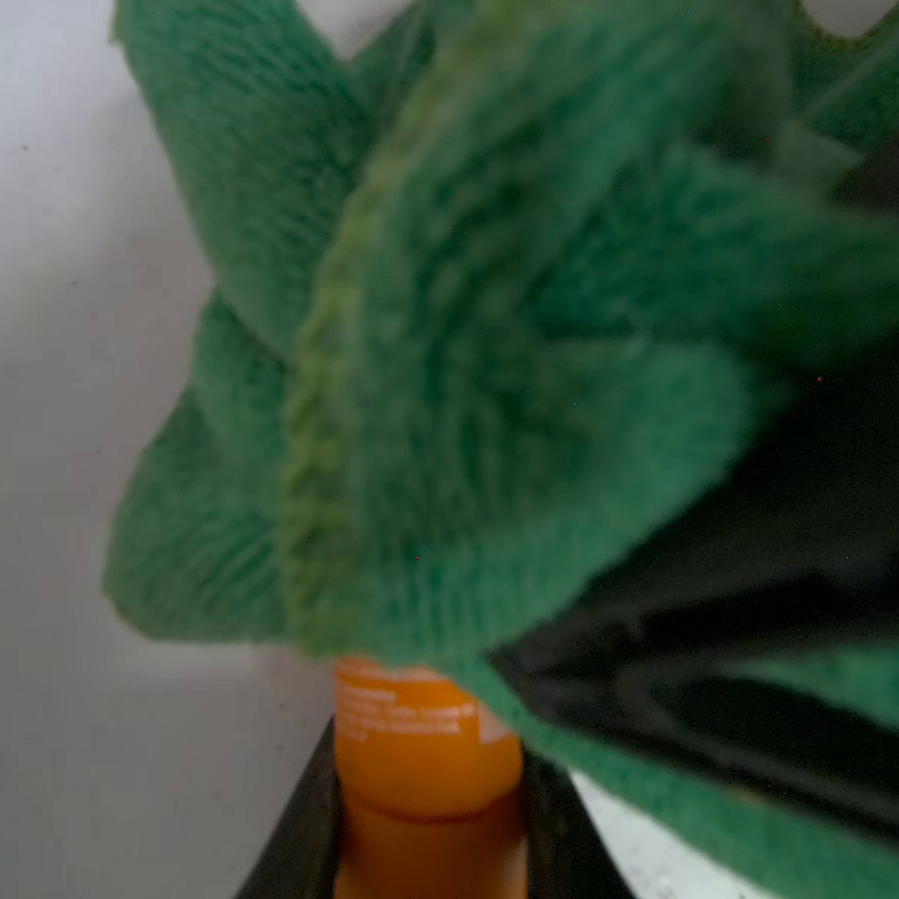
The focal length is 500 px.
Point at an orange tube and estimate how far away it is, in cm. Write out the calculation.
Position in the image: (428, 757)
Endpoints: (339, 779), (520, 779)
Span in pixels = 520 − 339 = 181 px
Actual span ≈ 2.7 cm
Distance = focal length × actual span ÷ span in pixels = 500 × 2.7 ÷ 181 = 7.5 cm
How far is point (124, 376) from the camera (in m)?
0.099
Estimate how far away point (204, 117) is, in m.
0.068
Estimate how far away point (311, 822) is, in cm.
6.7
